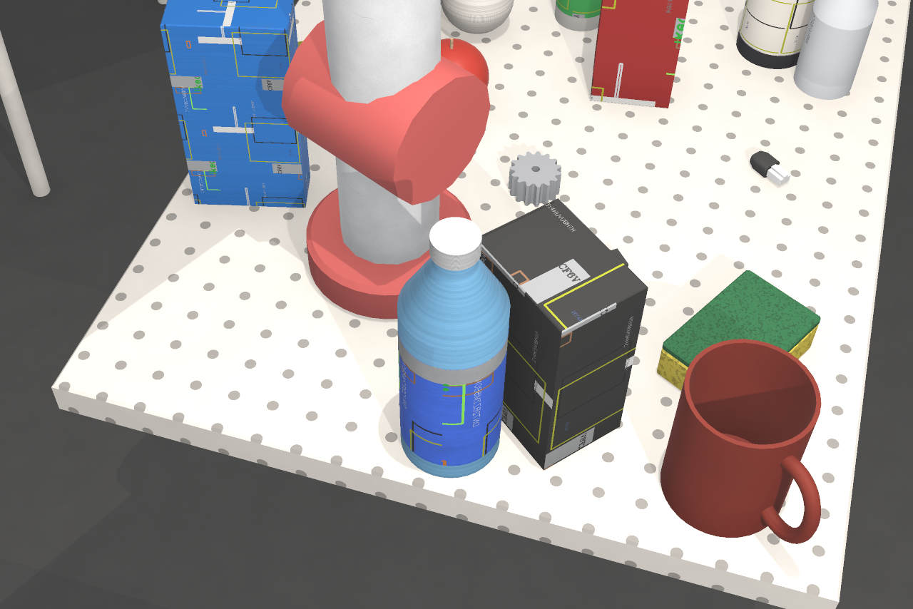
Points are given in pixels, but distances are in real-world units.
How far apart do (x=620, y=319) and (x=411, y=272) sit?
0.666 ft

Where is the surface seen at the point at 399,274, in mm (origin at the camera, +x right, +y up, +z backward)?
(-42, 22, -925)

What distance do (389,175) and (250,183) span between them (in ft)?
0.701

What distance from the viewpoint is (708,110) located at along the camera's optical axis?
1102 mm

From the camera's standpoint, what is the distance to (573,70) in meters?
1.133

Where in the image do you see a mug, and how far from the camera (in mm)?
(732, 470), 771 mm

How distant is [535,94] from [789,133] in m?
0.220

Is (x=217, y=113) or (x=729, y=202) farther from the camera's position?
(x=729, y=202)

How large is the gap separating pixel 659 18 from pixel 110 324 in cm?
49.7

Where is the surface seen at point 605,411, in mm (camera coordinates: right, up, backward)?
(100, -72, -853)

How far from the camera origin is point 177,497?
1.722 m

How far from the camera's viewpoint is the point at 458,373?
0.765 m

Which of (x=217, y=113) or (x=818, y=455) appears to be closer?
(x=818, y=455)

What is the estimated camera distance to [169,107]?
2234 millimetres

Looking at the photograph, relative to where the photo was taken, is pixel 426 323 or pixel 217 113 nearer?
pixel 426 323

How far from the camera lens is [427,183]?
855mm

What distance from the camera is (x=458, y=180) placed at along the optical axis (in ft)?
3.411

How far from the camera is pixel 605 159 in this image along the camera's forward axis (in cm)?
105.9

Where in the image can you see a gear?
(534,178)
